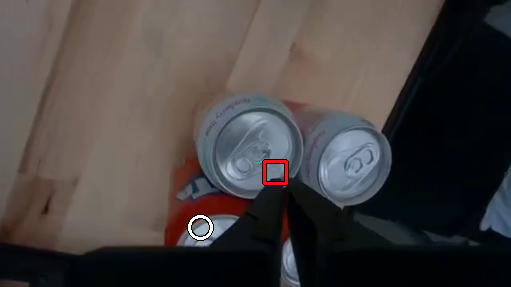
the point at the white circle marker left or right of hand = left
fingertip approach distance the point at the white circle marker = 1.1in
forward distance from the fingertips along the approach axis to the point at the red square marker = 1.7in
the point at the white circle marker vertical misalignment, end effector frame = 1.6in down
